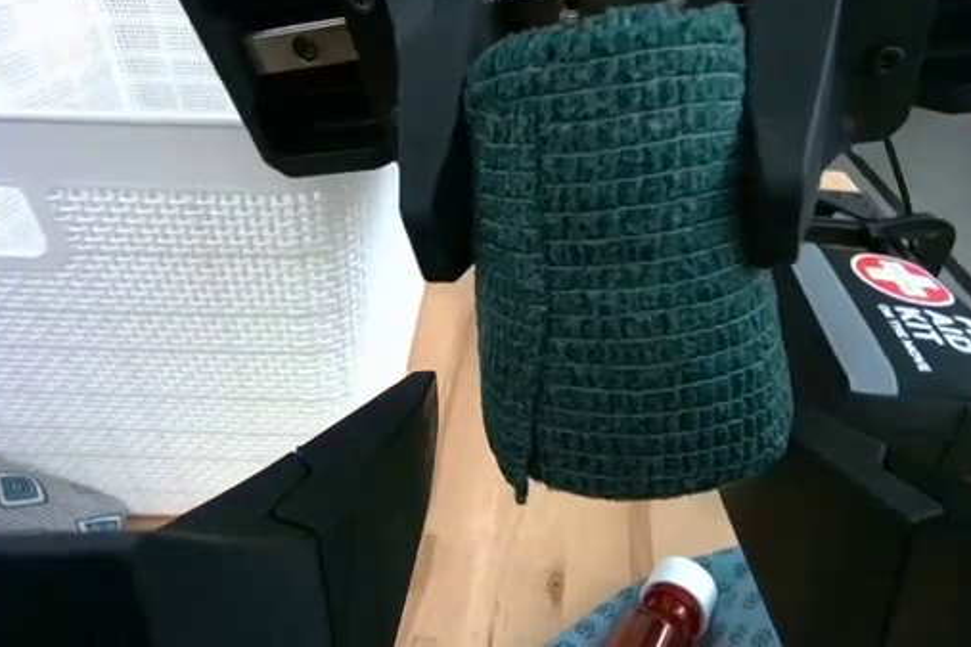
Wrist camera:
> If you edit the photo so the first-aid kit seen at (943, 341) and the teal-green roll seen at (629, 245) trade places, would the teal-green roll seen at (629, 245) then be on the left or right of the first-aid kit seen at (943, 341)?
right
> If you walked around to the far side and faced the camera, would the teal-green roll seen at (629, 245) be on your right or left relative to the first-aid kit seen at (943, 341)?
right
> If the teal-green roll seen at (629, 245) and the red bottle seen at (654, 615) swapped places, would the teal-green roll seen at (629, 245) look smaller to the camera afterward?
yes
